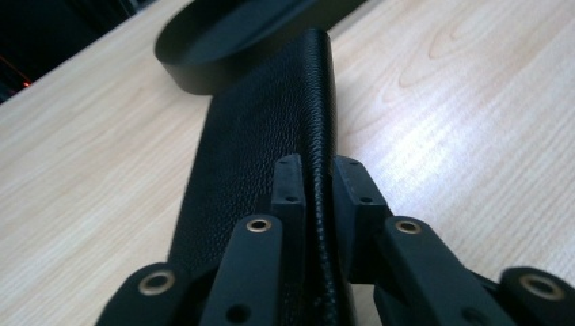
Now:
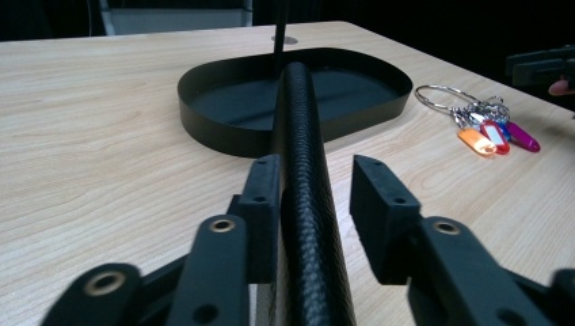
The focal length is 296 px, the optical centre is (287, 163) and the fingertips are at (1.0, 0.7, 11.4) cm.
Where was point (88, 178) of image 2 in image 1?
[107, 163]
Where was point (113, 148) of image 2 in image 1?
[123, 130]
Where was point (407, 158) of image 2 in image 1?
[430, 10]
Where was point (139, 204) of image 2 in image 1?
[145, 171]
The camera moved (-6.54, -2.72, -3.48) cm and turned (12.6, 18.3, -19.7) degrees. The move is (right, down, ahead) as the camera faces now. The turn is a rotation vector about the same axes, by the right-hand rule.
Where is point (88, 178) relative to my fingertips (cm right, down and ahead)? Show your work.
In image 1: (107, 163)
Lens distortion: small
Without the rotation = (107, 163) rotated by (-12.6, -18.3, 19.7) degrees = (-56, 138)
Shift in x = -56 - 88 = -144 px
Pixels from centre = -56 - 287 = -343 px
Depth = (focal length · move right - pixels from centre · move ahead) / shift = (296 · (-6.54) - (-343) · (-3.48)) / (-144) = (-1935.84 - 1193.64) / (-144) = -3129.48 / (-144) = 21.7 cm
Right of the camera ≈ -14.8 cm
Down from the camera ≈ 1.1 cm
From the fingertips = (right, down, depth) - fingertips = (-14.8, 1.1, 21.7) - (1.0, 0.7, 11.4) = (-15.8, 0.4, 10.3) cm
Would closing now pinch that exact spot? no
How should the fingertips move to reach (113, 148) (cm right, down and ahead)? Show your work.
In image 1: (123, 130)
Lens distortion: small
Without the rotation = (123, 130) rotated by (-12.6, -18.3, 19.7) degrees = (-8, 109)
Shift in x = -8 - 113 = -121 px
Pixels from centre = -8 - 287 = -295 px
Depth = (focal length · move right - pixels from centre · move ahead) / shift = (296 · (-6.54) - (-295) · (-3.48)) / (-121) = (-1935.84 - 1026.6) / (-121) = -2962.44 / (-121) = 24.5 cm
Right of the camera ≈ -14.6 cm
Down from the camera ≈ -1.2 cm
From the fingertips = (right, down, depth) - fingertips = (-14.6, -1.2, 24.5) - (1.0, 0.7, 11.4) = (-15.6, -1.9, 13.1) cm
Would closing now pinch that exact spot? no
